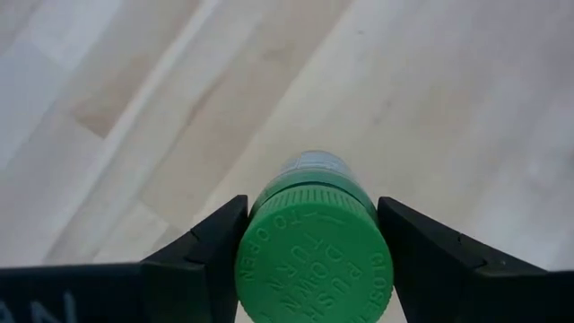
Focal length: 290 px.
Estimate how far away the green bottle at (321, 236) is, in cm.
7.8
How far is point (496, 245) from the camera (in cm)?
25.1
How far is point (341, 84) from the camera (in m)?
0.238
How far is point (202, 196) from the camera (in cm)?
23.0
